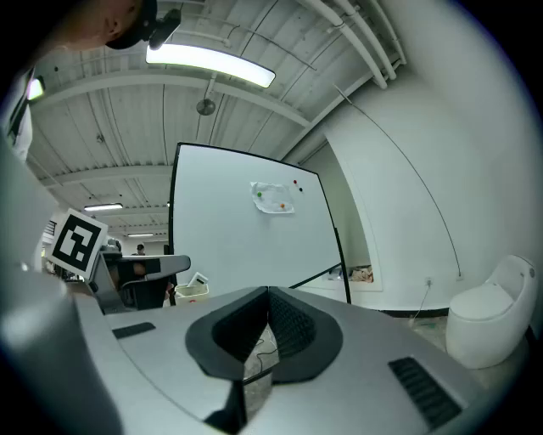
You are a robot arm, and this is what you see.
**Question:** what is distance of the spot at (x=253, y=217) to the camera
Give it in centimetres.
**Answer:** 70.1 cm

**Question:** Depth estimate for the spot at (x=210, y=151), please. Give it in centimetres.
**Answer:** 67.7 cm

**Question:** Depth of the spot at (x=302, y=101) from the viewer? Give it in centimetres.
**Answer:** 147.0 cm

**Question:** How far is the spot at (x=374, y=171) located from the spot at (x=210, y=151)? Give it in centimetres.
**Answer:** 174.8 cm

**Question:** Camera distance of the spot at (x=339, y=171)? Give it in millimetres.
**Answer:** 1778 mm

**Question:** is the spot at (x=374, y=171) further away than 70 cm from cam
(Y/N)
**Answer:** Y

